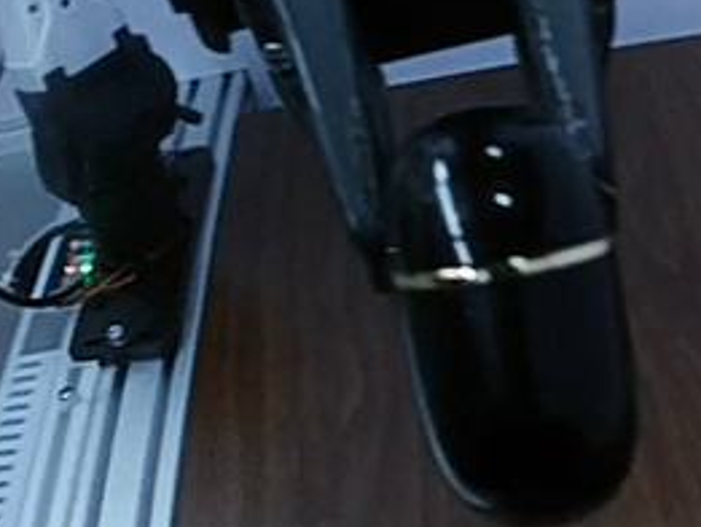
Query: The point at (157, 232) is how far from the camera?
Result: That's 56.9 cm.
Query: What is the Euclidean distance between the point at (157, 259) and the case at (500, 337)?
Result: Looks like 51.1 cm.
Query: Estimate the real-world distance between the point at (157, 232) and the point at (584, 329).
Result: approx 51.0 cm
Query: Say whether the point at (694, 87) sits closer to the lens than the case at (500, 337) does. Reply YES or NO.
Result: NO.
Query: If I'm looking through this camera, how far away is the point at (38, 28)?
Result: Estimated at 45.9 cm.
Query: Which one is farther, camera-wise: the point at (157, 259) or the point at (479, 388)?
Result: Probably the point at (157, 259).
